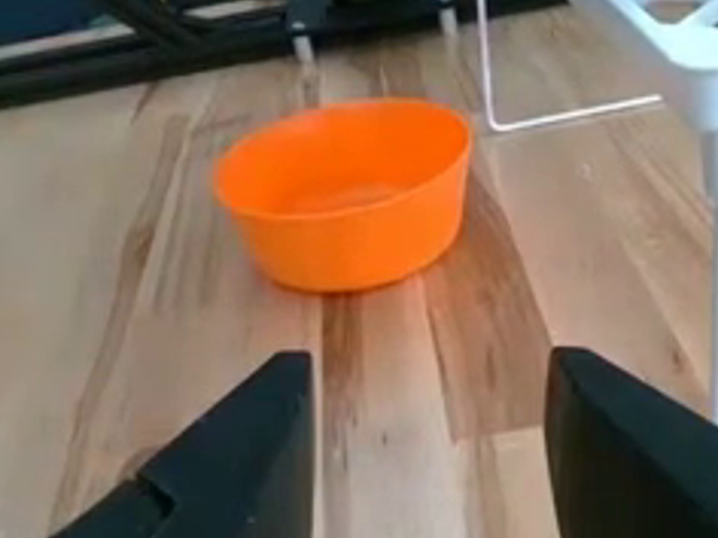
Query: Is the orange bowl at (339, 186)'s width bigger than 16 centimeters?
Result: no
